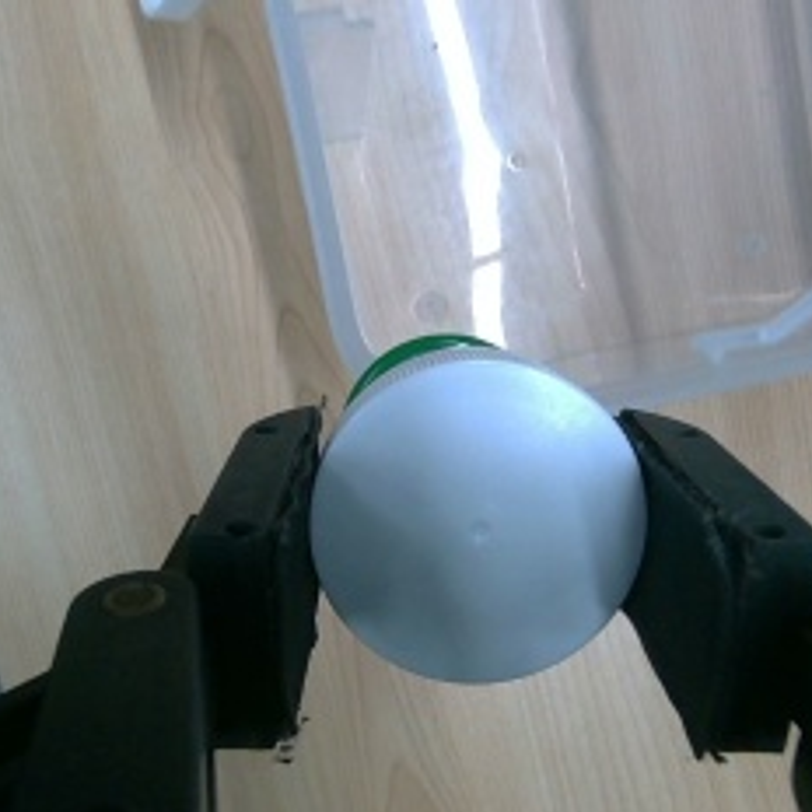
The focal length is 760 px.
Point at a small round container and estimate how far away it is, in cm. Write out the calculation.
Pixel: (477, 512)
Edge pixels: (327, 449), (628, 590)
Span in pixels = √((628 - 327)² + (590 - 449)²) = 332 px
Real span ≈ 3.7 cm
Distance = focal length × real span / span in pixels = 760 × 3.7 / 332 = 8.5 cm
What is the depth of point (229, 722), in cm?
7.5
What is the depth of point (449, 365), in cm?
8.2
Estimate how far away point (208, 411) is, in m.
0.27
